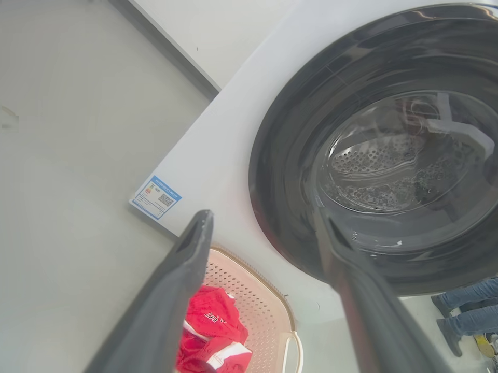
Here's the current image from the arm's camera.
How broad is the printed label? [cm] Roughly is fine.
=> Something like 7 cm.
how far is the basket at (266, 315) from the white handle at (294, 337) in real life
[cm] Roughly is fine.
=> It's about 8 cm.
